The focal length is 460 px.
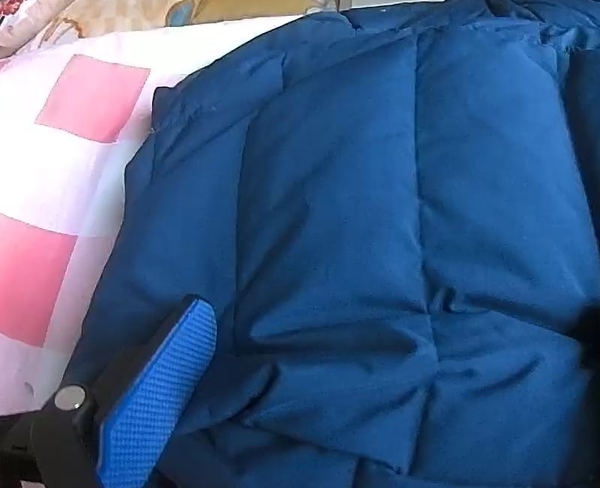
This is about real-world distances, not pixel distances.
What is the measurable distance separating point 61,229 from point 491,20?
0.212 meters

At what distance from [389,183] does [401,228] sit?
1.3cm

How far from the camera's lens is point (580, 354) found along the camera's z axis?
9.4 cm

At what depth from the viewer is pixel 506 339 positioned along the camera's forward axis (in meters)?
0.097

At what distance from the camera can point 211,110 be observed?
6.35 inches

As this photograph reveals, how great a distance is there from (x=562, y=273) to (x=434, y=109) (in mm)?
61

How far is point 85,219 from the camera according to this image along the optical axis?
0.208 metres

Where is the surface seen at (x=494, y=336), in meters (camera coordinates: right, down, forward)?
(0.043, 0.022, 0.098)

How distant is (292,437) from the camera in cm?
9.7

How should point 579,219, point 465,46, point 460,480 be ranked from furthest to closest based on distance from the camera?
1. point 465,46
2. point 579,219
3. point 460,480

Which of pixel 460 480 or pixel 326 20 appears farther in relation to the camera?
pixel 326 20

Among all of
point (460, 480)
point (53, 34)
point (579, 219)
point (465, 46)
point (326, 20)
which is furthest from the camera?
point (53, 34)

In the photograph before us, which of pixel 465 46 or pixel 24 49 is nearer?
pixel 465 46

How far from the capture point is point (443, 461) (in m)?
0.087

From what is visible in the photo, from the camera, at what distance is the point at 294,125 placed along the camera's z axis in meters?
0.139

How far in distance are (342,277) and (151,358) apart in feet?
0.159

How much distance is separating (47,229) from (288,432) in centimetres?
16.6

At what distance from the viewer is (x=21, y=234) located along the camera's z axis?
0.199 metres

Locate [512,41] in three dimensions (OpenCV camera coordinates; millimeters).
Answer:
(74, -71, 140)

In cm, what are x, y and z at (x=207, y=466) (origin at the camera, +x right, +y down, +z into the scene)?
(-2.4, 5.1, 9.8)

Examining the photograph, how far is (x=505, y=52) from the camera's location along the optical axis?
0.137 meters

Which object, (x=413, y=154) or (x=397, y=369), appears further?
(x=413, y=154)

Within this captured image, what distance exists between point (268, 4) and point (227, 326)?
61.2cm
